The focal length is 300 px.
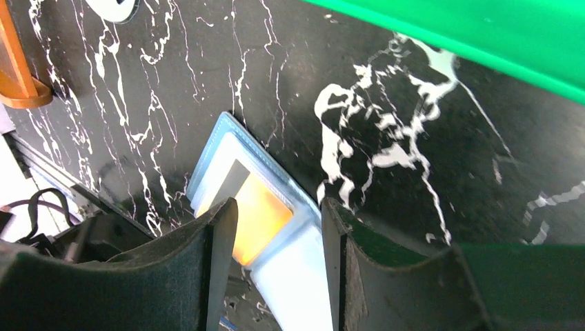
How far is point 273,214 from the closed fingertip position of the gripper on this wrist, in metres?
0.041

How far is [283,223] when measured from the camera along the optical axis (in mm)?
186

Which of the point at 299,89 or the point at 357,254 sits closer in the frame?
the point at 357,254

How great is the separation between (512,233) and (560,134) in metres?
0.043

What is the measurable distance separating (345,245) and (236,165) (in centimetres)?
12.5

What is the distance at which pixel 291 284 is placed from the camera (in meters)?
0.201

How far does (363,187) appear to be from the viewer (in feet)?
0.493

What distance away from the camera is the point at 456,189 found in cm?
12.5

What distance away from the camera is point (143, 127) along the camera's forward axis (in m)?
0.251

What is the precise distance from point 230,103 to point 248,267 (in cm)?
12.5

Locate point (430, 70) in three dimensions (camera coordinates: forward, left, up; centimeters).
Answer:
(11.1, -5.1, 3.7)

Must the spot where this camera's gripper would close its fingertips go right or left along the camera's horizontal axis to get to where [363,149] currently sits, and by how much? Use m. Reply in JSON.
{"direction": "right", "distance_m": 0.041}

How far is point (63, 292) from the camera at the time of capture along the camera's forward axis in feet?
0.130

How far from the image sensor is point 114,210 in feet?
1.263

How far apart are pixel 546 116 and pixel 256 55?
0.406ft

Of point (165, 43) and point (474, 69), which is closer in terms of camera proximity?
point (474, 69)

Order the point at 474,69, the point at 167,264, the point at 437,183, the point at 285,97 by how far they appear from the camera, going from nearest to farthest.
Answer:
1. the point at 167,264
2. the point at 474,69
3. the point at 437,183
4. the point at 285,97

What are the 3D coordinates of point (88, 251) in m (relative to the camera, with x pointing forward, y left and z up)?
(0.352, 0.243, -0.098)

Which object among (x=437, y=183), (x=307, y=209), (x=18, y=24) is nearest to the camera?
(x=437, y=183)

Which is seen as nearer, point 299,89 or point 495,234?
point 495,234

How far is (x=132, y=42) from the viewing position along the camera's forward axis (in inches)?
8.22

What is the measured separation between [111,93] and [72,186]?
0.264 metres

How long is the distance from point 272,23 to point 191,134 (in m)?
0.108

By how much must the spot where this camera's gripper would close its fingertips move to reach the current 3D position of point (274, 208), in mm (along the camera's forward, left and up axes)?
(36, 3, -7)

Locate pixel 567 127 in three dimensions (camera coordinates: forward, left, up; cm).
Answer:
(9.6, -8.9, 1.3)

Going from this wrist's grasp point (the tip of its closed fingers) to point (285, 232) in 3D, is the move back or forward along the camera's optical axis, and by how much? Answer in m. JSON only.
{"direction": "forward", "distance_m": 0.038}

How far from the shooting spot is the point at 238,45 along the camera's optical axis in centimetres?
15.7
